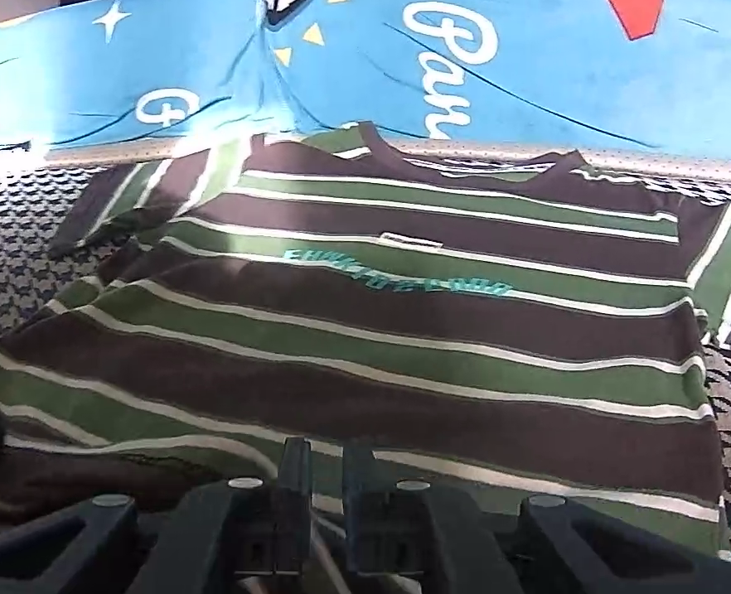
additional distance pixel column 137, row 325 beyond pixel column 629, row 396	75 millimetres
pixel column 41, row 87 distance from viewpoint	630 millimetres
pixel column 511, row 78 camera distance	528 millimetres
